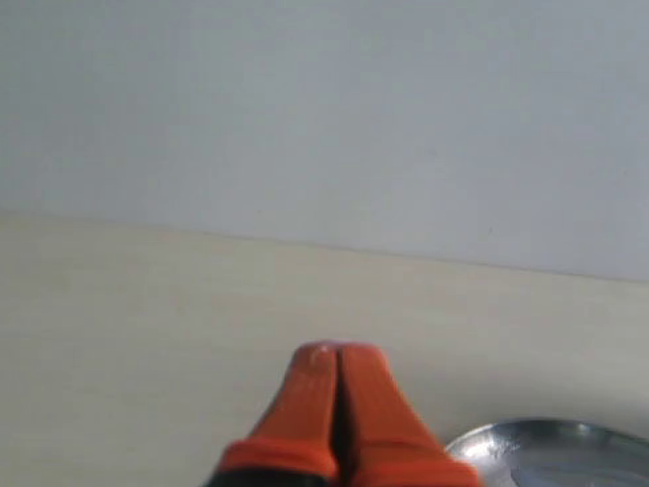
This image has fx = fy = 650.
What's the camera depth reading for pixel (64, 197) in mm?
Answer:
Roughly 674 millimeters.
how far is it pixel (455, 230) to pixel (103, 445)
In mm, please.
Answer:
Roughly 427 millimeters.
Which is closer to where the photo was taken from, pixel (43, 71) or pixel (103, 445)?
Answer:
Pixel (103, 445).
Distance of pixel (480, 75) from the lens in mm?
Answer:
Roughly 632 millimeters.
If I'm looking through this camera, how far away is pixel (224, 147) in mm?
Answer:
Roughly 656 millimeters.
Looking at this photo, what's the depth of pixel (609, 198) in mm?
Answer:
Roughly 690 millimeters.
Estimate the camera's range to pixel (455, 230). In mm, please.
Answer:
Roughly 702 millimeters.
